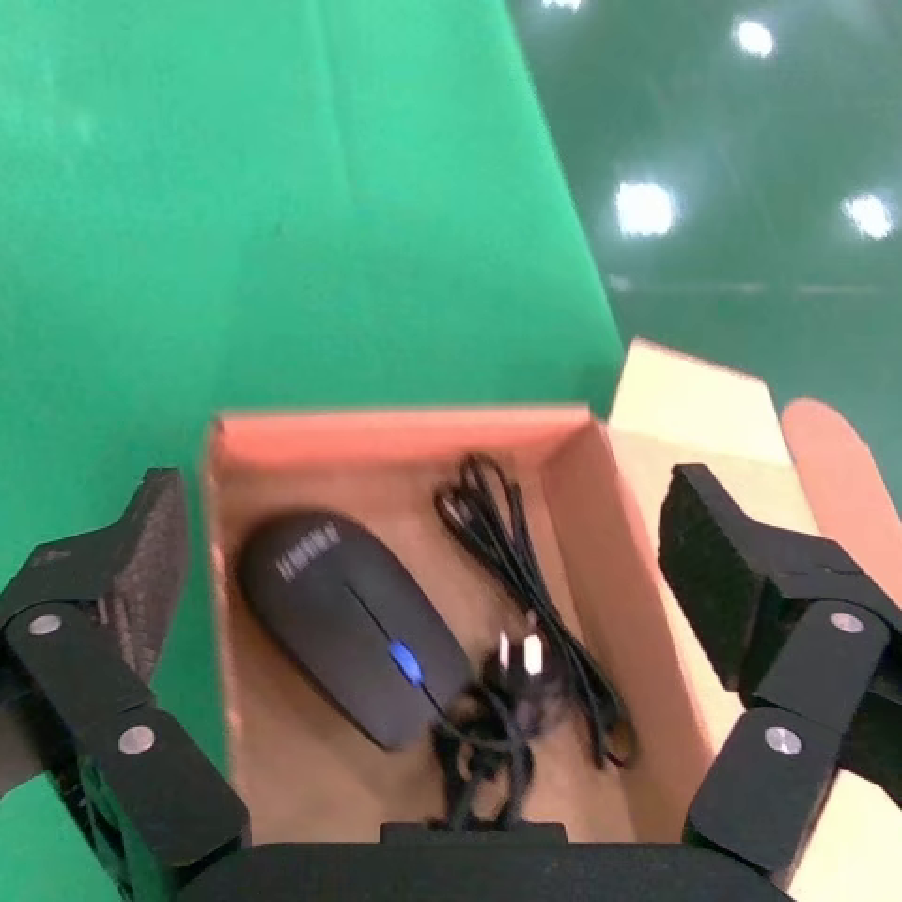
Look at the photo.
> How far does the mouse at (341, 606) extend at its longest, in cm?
About 10.5 cm, I think.
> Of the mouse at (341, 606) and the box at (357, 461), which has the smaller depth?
It's the mouse.
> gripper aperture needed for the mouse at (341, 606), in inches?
Approximately 2.2 in.
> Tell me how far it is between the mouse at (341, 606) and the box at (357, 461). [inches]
Straight line: 3.1 in.
